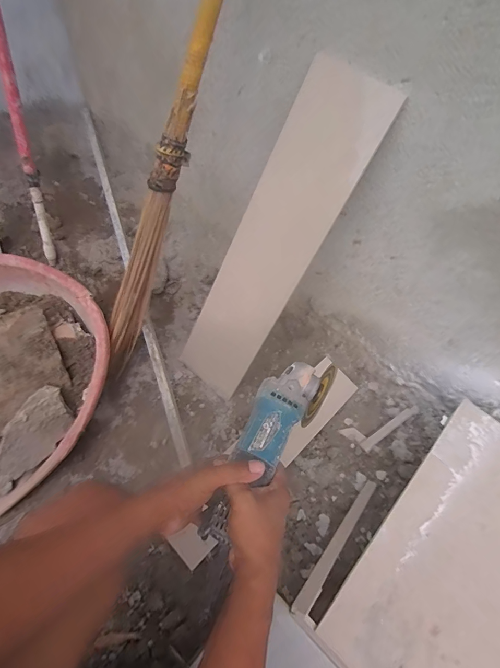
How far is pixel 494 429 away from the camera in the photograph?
23.59 inches

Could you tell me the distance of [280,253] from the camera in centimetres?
62.0

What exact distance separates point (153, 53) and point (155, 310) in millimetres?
541

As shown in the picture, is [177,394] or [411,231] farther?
[177,394]

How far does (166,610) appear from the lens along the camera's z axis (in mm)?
573

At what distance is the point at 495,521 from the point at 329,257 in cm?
50.0

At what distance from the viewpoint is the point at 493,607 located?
47.1 cm

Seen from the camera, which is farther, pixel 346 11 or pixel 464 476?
pixel 464 476

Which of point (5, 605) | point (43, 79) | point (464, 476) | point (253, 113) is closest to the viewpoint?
point (5, 605)

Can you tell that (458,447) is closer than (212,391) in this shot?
Yes

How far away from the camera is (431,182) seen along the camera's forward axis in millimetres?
520

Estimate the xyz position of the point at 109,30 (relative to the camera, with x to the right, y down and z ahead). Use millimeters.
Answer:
(-291, -628, 775)

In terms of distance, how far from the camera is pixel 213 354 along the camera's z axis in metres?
0.75

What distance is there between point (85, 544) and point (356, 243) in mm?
592

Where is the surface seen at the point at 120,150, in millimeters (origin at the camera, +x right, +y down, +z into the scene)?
(-347, -491, 1001)

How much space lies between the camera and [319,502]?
0.68 m

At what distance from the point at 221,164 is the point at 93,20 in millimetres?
401

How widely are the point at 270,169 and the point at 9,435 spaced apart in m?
0.59

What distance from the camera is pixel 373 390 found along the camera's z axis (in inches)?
30.92

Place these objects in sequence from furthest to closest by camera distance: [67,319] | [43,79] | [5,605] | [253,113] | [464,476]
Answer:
[43,79], [67,319], [253,113], [464,476], [5,605]

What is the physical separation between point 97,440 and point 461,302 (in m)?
0.69

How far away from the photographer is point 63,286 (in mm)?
723

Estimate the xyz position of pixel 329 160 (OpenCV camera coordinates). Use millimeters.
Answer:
(114, -250, 541)
